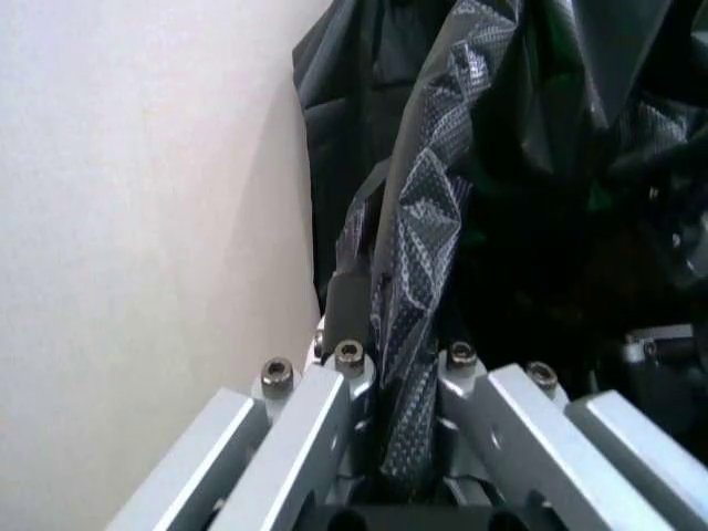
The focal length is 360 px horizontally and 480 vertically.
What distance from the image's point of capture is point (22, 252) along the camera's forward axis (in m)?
0.32

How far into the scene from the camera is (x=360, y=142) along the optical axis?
13.32 inches

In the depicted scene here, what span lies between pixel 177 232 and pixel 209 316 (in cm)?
7.6

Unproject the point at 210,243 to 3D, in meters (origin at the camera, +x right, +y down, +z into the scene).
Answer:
(-0.146, -0.019, 0.370)

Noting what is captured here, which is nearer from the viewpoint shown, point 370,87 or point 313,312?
point 370,87

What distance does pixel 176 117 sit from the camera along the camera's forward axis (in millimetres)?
332

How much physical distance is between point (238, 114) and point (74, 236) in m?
0.17

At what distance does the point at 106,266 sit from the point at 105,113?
106 mm

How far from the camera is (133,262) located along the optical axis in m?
0.35

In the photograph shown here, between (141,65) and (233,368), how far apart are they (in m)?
0.25

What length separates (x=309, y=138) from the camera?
305mm

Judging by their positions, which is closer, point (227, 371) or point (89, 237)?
point (89, 237)

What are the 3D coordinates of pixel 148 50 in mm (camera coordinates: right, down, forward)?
(-178, -144, 312)

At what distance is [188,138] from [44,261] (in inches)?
6.03

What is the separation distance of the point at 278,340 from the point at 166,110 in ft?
0.70

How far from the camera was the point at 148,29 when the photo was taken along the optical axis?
30.9cm

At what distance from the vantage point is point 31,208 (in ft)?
1.02

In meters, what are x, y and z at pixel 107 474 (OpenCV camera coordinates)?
(-0.268, 0.169, 0.391)

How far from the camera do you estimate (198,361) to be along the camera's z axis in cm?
39.6

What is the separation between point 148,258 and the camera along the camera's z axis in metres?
0.35
